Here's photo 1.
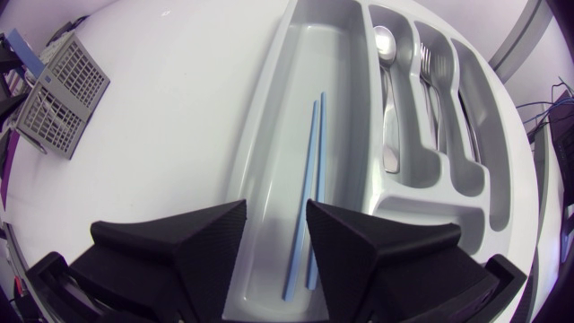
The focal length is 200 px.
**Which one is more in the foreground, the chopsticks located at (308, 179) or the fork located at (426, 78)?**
chopsticks

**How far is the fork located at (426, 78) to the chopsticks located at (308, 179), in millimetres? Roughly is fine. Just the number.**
209

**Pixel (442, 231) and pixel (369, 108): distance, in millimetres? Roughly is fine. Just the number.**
106

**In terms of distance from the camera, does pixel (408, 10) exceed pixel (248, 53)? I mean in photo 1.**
Yes.

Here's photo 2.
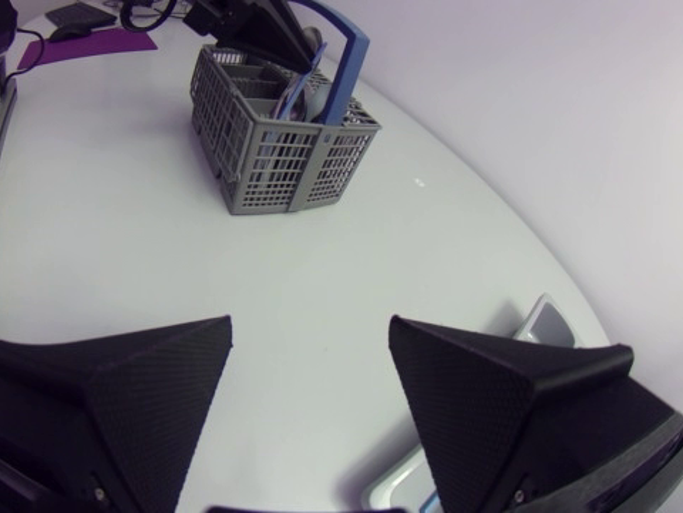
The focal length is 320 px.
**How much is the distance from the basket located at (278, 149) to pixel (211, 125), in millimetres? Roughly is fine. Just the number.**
101

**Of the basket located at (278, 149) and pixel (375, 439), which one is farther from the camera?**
basket located at (278, 149)

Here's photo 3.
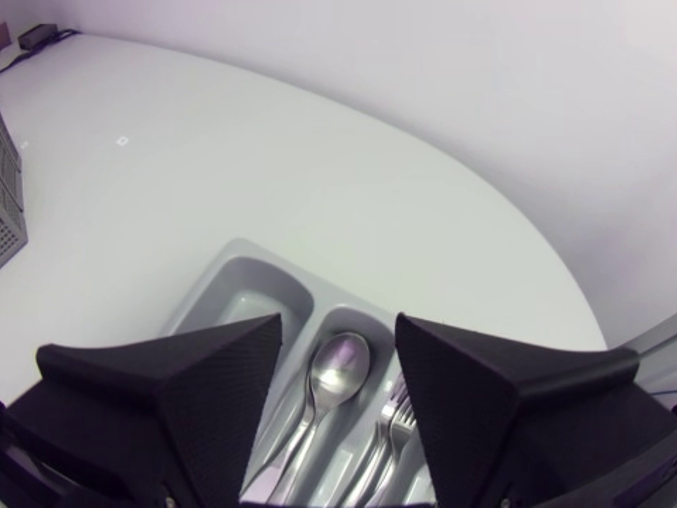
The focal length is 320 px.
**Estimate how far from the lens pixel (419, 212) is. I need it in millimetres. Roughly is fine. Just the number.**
375

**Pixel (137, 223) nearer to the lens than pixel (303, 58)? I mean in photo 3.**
Yes.

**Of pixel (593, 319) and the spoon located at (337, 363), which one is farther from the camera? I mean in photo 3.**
pixel (593, 319)

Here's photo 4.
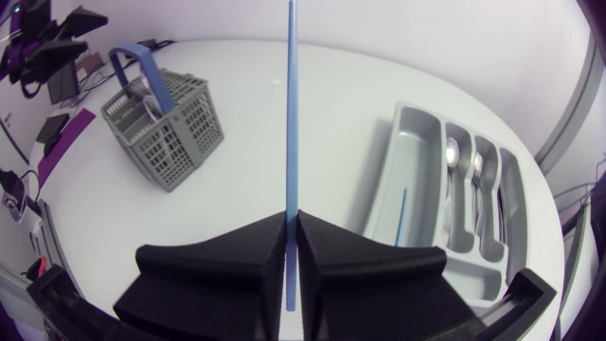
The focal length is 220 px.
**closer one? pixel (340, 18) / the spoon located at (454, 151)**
spoon located at (454, 151)

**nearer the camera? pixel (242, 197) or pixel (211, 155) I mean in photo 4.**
pixel (242, 197)

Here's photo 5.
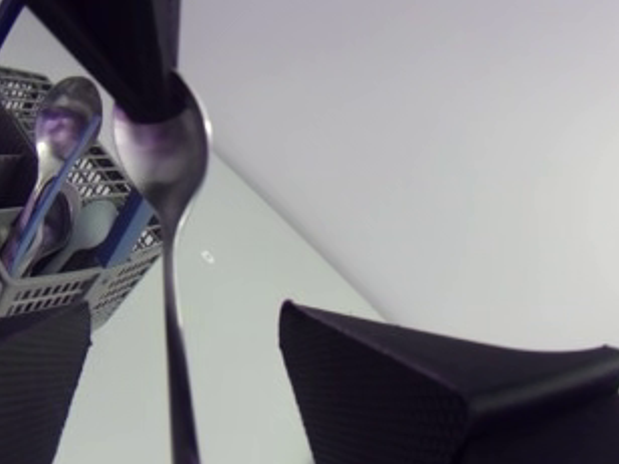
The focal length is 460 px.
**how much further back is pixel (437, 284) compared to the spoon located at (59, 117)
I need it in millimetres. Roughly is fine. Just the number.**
548

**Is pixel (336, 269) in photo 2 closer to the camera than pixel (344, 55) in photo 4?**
Yes.

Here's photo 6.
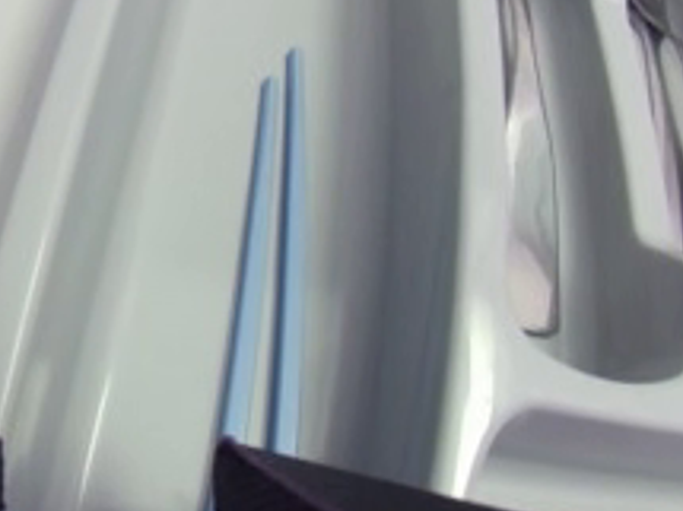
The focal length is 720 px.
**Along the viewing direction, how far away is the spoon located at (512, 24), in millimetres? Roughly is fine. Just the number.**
228

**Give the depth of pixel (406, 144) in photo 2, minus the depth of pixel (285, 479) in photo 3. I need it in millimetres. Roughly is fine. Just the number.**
445

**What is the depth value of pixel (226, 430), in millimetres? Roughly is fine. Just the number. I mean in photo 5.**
384

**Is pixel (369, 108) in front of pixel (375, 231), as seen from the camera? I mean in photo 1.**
No.

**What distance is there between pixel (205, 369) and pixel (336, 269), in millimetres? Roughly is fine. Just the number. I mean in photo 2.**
255

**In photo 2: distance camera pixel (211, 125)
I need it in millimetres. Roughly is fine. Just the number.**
314

